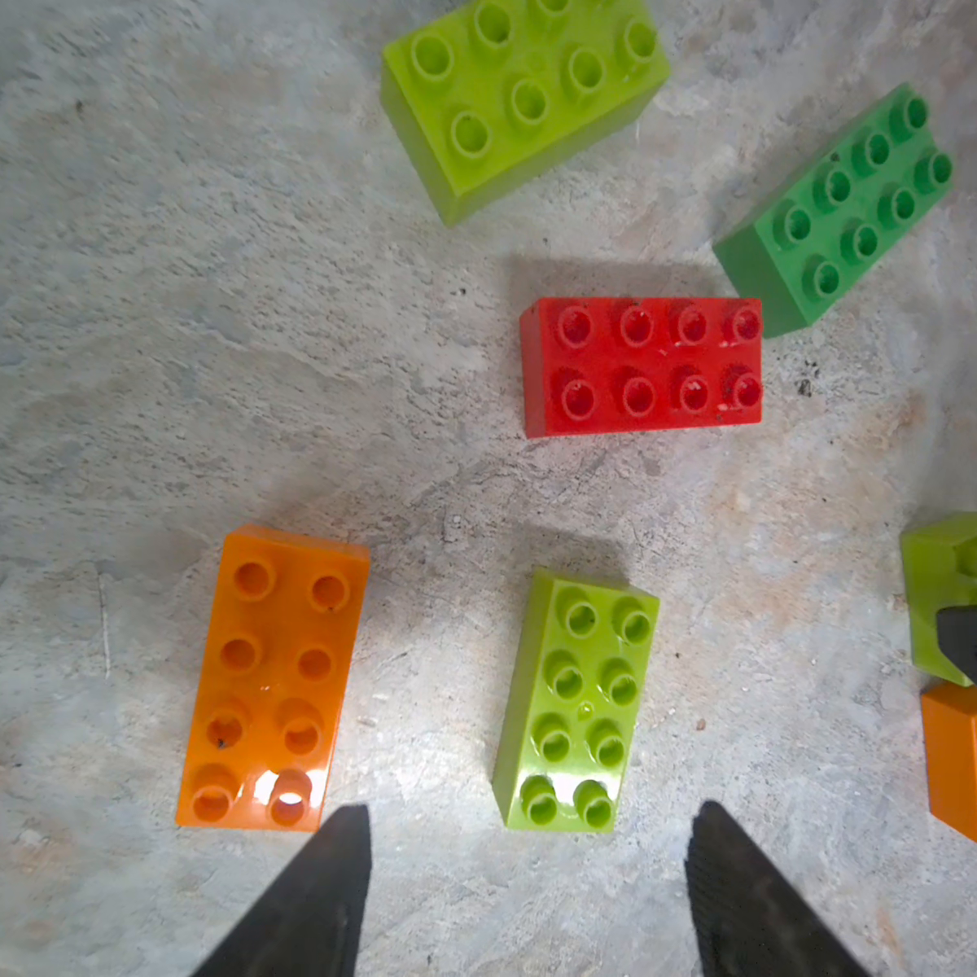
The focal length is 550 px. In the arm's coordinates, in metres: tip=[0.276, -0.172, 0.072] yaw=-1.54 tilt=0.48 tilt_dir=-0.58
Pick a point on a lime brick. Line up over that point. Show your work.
Lime brick: pixel (516, 79)
Spot straight below the gripper: (470, 687)
Error right in the picture ~ 0.008 m
Error up in the picture ~ 0.139 m
Picture right, in the arm's axes = (cos(yaw), sin(yaw)) = (cos(-1.54), sin(-1.54)) = (0.031, -1.000)
Picture up, in the arm's axes = (-sin(yaw), cos(yaw)) = (1.000, 0.031)
Move = error right * picture right + error up * picture up = 0.008 * (0.031, -1.000) + 0.139 * (1.000, 0.031) = (0.139, -0.004) m
Target = tip + move = (0.276, -0.172) + (0.139, -0.004) = (0.415, -0.176) m
Distance to move = sqrt(0.139**2 + (-0.004)**2) = 0.139 m
Already lined up (within 0.02 m)? 0.139 >= 0.02, so no
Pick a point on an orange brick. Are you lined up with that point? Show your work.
Orange brick: pixel (294, 581)
Spot straight below the gripper: (470, 687)
Error right in the picture ~ -0.042 m
Error up in the picture ~ 0.034 m
Picture right, in the arm's axes = (cos(yaw), sin(yaw)) = (cos(-1.54), sin(-1.54)) = (0.031, -1.000)
Picture up, in the arm's axes = (-sin(yaw), cos(yaw)) = (1.000, 0.031)
Move = error right * picture right + error up * picture up = -0.042 * (0.031, -1.000) + 0.034 * (1.000, 0.031) = (0.033, 0.043) m
Target = tip + move = (0.276, -0.172) + (0.033, 0.043) = (0.309, -0.129) m
Distance to move = sqrt(0.033**2 + 0.043**2) = 0.054 m
Lined up (within 0.02 m)? 0.054 >= 0.02, so no
